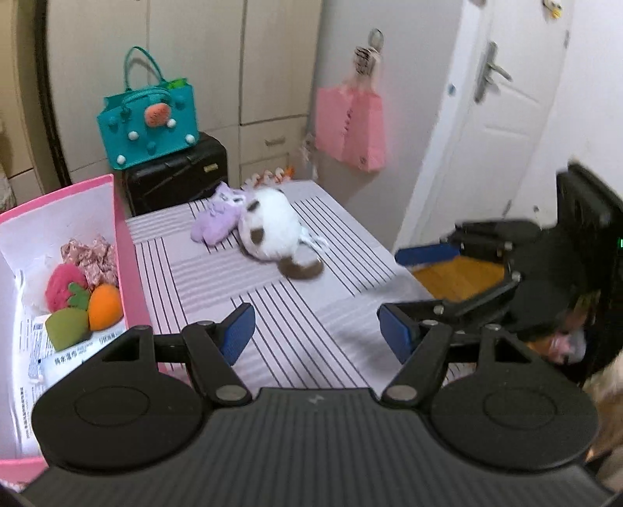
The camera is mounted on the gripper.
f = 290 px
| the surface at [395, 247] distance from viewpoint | 1076 mm |
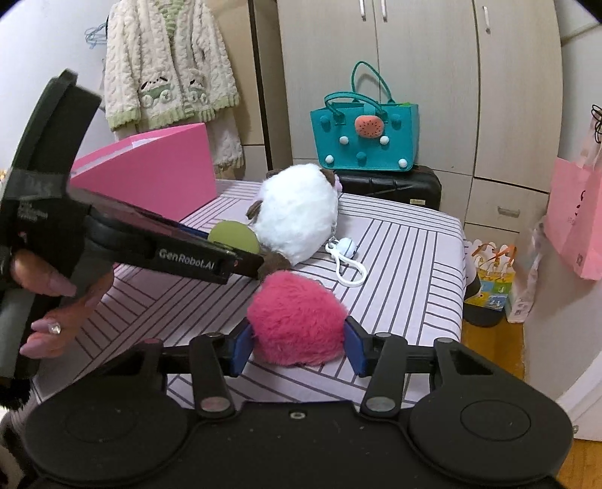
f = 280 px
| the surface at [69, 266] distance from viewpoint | 105 mm |
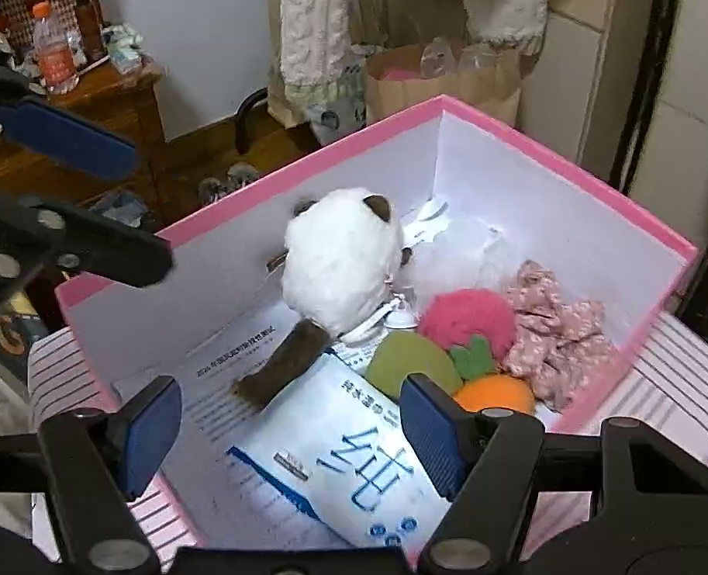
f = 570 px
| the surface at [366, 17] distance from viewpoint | 1347 mm |
